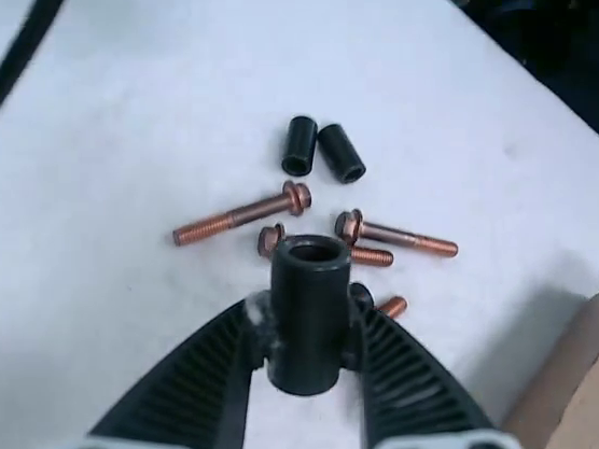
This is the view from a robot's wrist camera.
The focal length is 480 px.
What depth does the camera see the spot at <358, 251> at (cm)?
About 25.2 cm from the camera.
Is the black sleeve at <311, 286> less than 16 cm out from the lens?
Yes
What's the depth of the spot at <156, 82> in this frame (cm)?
Its depth is about 30.0 cm.
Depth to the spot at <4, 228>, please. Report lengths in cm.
It's roughly 22.7 cm from the lens.
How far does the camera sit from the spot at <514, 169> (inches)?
13.4 in.
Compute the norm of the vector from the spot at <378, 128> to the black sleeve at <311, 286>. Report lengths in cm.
Looks like 23.8 cm.
